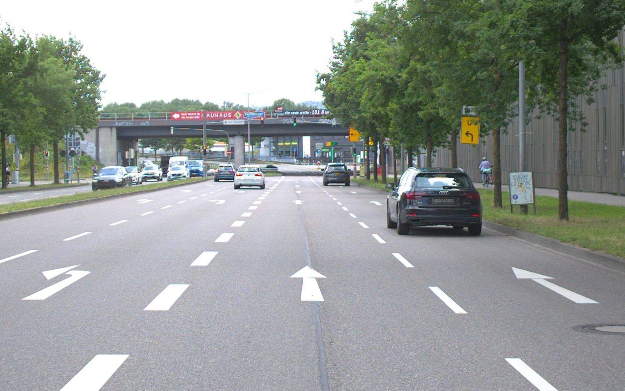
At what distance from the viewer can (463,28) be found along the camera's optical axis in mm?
39007

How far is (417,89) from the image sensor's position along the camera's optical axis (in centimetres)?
5803

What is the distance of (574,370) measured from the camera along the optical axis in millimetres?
9612

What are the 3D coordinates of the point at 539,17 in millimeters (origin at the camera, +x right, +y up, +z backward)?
(4780, 3731, -27552)

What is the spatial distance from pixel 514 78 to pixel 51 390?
32.7m

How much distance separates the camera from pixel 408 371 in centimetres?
964

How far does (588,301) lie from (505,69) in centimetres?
2575

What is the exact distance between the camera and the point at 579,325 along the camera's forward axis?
12.4 metres

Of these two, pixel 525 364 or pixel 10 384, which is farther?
pixel 525 364

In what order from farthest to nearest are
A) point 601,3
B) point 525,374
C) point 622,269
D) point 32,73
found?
1. point 32,73
2. point 601,3
3. point 622,269
4. point 525,374

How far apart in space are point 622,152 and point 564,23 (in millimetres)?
23664

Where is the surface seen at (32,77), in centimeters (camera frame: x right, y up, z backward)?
(-1698, 710, -7908)

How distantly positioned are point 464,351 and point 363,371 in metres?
1.32

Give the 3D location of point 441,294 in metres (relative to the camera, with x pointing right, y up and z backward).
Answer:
(1.48, -1.14, -15.11)

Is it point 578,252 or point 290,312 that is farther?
point 578,252

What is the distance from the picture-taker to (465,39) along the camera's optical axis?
128 feet

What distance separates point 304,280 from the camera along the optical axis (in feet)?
54.4

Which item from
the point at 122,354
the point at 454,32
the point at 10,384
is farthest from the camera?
the point at 454,32

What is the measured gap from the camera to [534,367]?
984 centimetres

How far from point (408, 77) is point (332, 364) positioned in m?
50.1

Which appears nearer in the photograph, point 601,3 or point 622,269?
point 622,269

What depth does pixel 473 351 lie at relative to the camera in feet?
34.5

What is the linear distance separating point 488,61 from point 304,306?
2834cm
